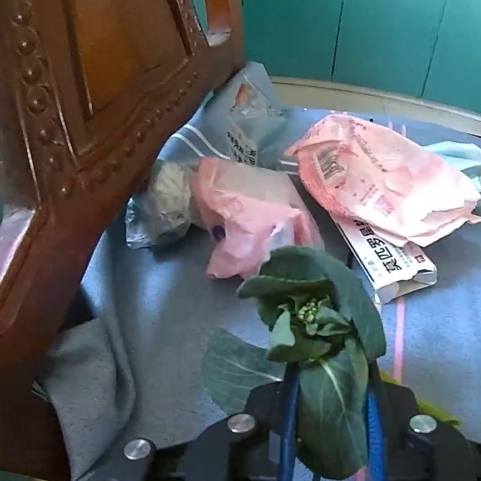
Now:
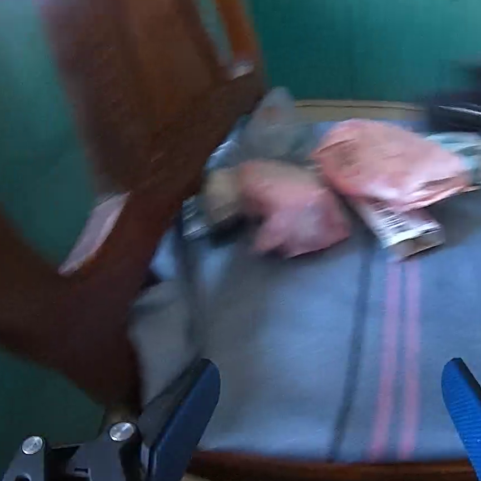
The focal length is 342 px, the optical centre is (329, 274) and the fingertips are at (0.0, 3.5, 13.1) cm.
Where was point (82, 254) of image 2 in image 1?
out of view
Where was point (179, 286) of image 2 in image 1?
[107, 326]
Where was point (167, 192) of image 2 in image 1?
[96, 202]
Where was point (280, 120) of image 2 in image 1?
[253, 104]
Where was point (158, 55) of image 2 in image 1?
[106, 10]
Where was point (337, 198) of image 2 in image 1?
[316, 216]
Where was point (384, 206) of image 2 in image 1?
[373, 232]
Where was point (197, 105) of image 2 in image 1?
[151, 78]
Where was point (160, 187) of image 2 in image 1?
[89, 194]
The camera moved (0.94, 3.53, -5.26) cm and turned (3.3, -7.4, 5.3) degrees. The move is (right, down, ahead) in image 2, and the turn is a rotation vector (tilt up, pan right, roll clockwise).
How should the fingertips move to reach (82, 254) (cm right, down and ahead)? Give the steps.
In image 1: out of view, so can't triangulate
Estimated depth ≈ 14.1 cm
Right of the camera ≈ -12.6 cm
Down from the camera ≈ -1.0 cm
From the fingertips = (right, down, depth) - fingertips = (-12.6, -1.0, 14.1) - (0.0, 3.5, 13.1) = (-12.6, -4.5, 1.0) cm
Would closing now pinch that exact spot? no
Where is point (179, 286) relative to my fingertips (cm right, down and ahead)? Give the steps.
In image 1: (107, 326)
Lens distortion: too large to triangulate
Estimated depth ≈ 21.2 cm
Right of the camera ≈ -9.9 cm
Down from the camera ≈ 0.8 cm
From the fingertips = (right, down, depth) - fingertips = (-9.9, 0.8, 21.2) - (0.0, 3.5, 13.1) = (-9.9, -2.7, 8.1) cm
Would closing now pinch that exact spot? no
